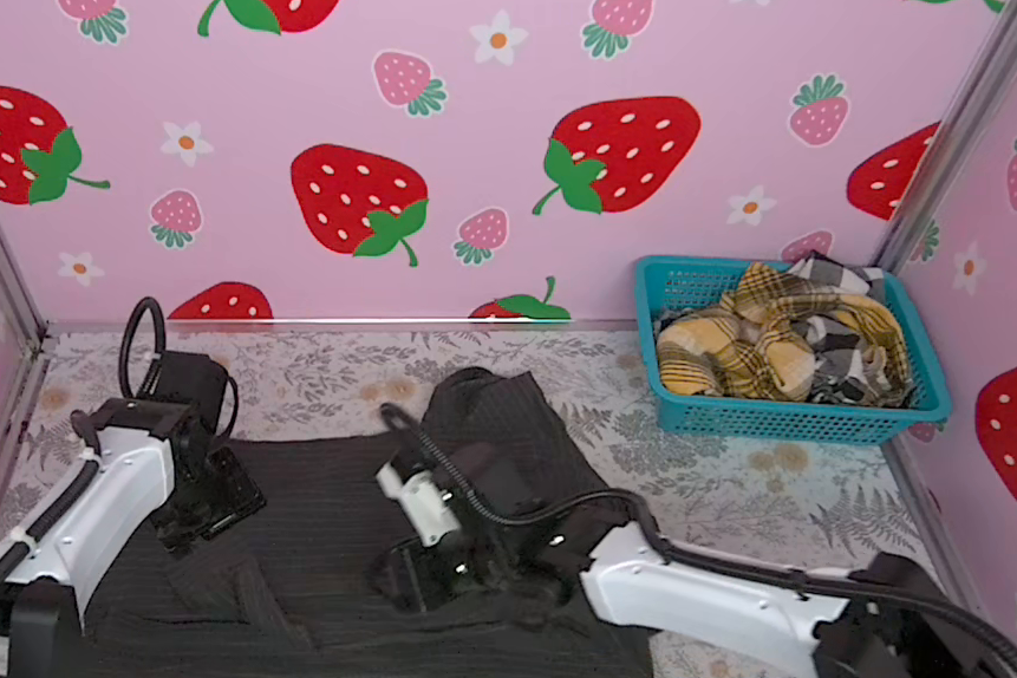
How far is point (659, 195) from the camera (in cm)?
111.0
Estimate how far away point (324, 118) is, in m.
1.032
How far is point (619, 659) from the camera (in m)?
0.903
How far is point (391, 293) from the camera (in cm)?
123.4
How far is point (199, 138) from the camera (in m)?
1.050
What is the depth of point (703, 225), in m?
1.152
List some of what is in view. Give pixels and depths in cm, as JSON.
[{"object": "grey white shirt in basket", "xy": [848, 364], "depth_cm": 100.4}, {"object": "yellow plaid shirt in basket", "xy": [751, 349], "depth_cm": 107.1}, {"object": "teal plastic basket", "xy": [666, 284], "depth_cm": 119.7}]
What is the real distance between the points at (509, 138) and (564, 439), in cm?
38.1
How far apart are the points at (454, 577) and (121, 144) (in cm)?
67.6
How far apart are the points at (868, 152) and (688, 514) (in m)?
0.503
